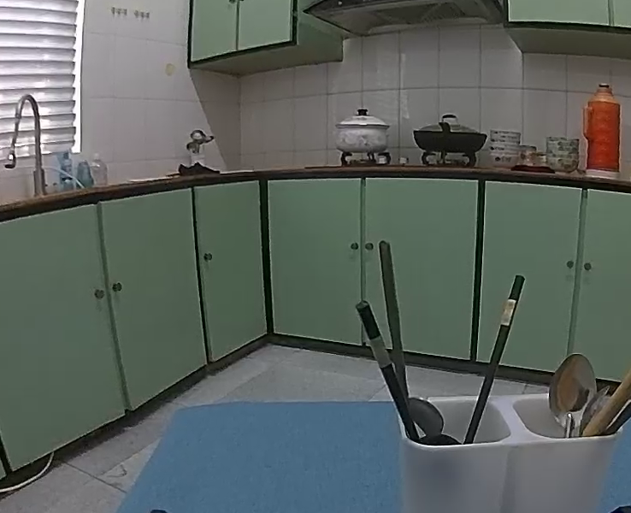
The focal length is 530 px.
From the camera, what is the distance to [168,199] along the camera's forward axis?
1.781 meters

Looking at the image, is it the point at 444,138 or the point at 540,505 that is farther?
the point at 444,138

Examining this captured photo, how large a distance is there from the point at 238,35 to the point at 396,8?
2.442 ft

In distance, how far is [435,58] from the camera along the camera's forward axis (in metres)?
2.316

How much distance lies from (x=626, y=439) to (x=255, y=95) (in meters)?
2.710

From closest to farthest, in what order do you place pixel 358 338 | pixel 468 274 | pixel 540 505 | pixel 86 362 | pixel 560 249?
pixel 540 505
pixel 86 362
pixel 560 249
pixel 468 274
pixel 358 338

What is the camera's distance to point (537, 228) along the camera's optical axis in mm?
1705

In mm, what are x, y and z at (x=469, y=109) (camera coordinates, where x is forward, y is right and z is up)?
(2271, 676, 697)

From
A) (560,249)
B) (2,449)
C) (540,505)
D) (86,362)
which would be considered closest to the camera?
(540,505)

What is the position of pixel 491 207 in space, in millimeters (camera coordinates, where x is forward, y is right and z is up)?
(1782, 611, 188)

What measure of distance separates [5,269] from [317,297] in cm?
130.3

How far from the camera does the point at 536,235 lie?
67.44 inches

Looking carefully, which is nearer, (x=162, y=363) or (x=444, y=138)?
(x=162, y=363)

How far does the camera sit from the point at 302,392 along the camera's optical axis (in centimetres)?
184.3

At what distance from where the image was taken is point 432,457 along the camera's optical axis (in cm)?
29.3

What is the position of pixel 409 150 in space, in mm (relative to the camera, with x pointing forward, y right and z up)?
(2449, 435, 513)

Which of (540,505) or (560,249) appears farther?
(560,249)

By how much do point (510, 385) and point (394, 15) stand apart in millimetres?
1653

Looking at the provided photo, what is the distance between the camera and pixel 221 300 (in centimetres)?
207.9

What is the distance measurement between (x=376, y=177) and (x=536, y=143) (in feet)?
2.524

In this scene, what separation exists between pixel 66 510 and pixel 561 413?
4.277 ft

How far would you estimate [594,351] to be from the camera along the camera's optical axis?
65.09 inches

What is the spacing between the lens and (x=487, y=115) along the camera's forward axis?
223.8cm
